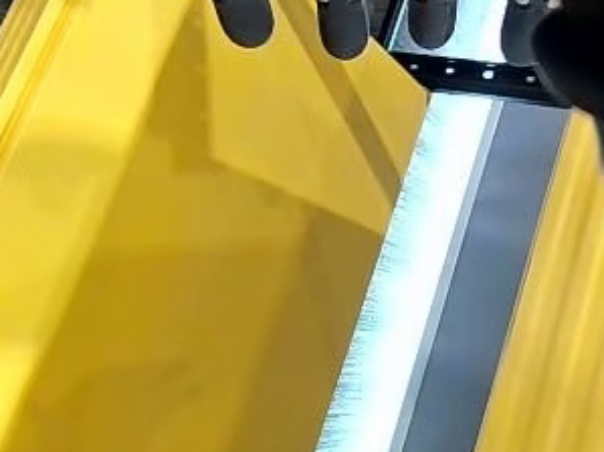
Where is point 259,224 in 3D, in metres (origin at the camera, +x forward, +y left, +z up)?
(0.511, 0.033, 0.001)

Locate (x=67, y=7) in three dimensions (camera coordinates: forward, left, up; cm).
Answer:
(36.8, 13.1, 12.4)

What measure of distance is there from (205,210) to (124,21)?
0.463 ft

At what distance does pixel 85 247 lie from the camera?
0.403 metres

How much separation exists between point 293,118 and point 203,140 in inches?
3.69

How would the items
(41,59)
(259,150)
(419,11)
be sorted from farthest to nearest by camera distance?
(259,150), (41,59), (419,11)

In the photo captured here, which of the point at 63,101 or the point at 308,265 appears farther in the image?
the point at 308,265

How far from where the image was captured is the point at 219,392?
0.515 meters

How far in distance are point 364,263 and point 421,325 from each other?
36.5 cm

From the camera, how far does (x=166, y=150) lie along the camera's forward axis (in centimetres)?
43.4

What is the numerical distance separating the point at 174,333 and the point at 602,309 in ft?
1.161

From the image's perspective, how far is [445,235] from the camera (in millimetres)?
959

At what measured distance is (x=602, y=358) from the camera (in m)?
0.160

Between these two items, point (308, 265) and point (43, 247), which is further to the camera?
point (308, 265)

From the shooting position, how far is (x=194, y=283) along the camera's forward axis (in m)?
0.474

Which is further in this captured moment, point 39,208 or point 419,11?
point 39,208

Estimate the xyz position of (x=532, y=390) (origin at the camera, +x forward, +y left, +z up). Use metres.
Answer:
(0.165, -0.061, -0.044)

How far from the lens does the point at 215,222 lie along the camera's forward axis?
47.8 centimetres

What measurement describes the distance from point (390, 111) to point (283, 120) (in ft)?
0.506

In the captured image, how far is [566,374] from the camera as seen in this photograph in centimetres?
16.2

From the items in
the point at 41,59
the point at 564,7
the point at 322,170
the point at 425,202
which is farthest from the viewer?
the point at 425,202

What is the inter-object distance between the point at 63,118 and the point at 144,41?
72 mm

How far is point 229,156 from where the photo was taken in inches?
18.77
